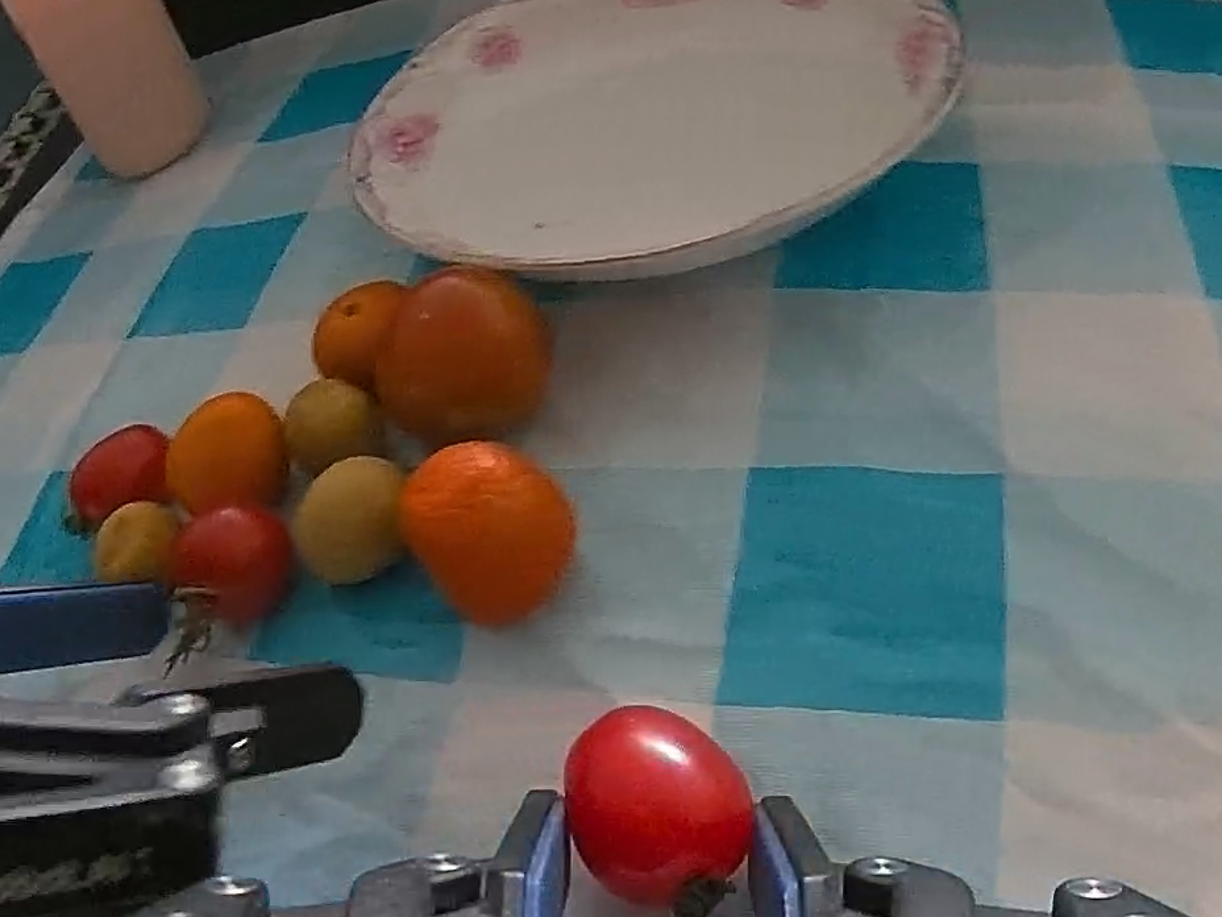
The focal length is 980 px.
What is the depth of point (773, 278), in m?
0.24
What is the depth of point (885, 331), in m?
0.23
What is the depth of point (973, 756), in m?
0.17
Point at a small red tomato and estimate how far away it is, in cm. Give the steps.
Location: (659, 805)
Edges: (578, 738), (731, 883)
Apparent size = √((731 - 578)² + (883 - 738)²) = 211 px
Real size ≈ 3.0 cm
Depth = focal length · real size / apparent size = 980 · 3.0 / 211 = 13.9 cm
